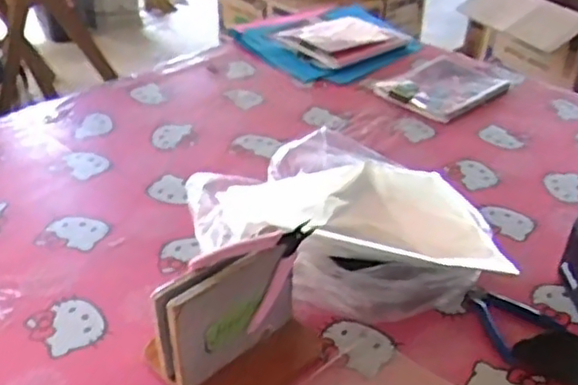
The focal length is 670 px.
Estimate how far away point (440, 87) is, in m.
1.231
